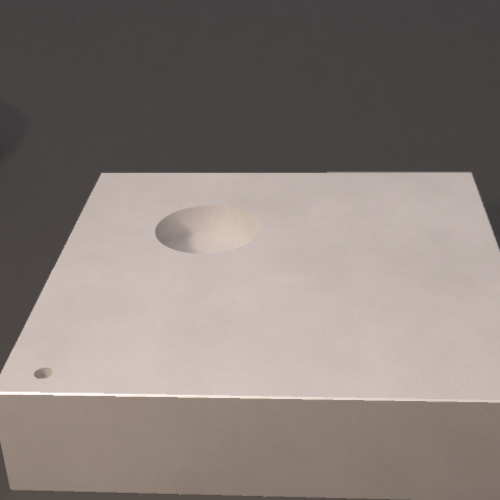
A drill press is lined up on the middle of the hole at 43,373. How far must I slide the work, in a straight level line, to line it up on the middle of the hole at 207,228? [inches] 4.1 inches
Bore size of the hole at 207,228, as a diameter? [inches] 1.6 inches
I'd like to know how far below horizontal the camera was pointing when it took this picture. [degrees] 29 degrees
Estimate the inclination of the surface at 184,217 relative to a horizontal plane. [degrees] 90 degrees
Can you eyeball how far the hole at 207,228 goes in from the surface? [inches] 0.5 inches
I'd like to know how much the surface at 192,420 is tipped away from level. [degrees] 90 degrees
